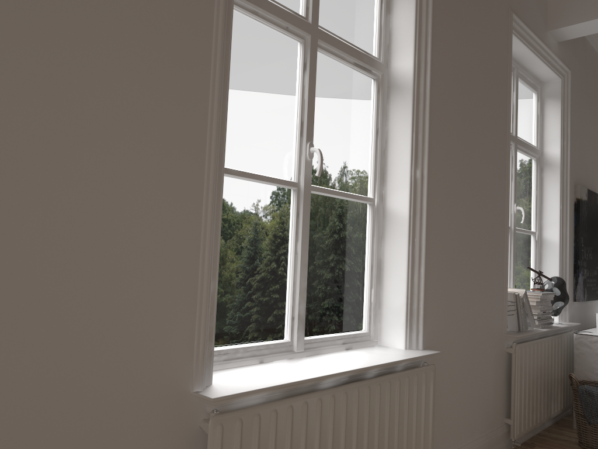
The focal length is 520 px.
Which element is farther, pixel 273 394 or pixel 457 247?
pixel 457 247

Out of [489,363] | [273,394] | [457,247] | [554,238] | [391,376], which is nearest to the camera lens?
[273,394]

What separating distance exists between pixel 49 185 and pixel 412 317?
1646mm

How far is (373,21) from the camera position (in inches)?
95.8

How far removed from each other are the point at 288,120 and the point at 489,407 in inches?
77.0

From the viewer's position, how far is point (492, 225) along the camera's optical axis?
2894 millimetres

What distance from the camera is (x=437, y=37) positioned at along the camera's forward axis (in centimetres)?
245

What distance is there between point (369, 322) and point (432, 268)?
0.38 meters

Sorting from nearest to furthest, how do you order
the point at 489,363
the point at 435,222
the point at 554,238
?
the point at 435,222 < the point at 489,363 < the point at 554,238

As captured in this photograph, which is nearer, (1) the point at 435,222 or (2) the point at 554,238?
(1) the point at 435,222

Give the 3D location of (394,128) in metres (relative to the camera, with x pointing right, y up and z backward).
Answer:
(0.44, 0.45, -2.40)

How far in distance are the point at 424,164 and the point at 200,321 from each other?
4.48 feet

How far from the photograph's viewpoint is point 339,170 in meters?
2.23

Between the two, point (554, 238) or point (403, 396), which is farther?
point (554, 238)

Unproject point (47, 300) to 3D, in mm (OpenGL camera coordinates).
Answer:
(-551, -167, -1132)

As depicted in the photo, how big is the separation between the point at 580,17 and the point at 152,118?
3344 mm

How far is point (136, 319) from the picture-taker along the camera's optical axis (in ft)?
4.22

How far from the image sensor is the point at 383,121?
95.3 inches

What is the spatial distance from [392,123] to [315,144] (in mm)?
495

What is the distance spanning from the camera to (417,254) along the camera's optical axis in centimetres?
232

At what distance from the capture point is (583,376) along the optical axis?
344cm

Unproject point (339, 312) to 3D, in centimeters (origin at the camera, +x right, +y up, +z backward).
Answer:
(17, -38, -222)

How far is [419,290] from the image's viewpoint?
231 centimetres
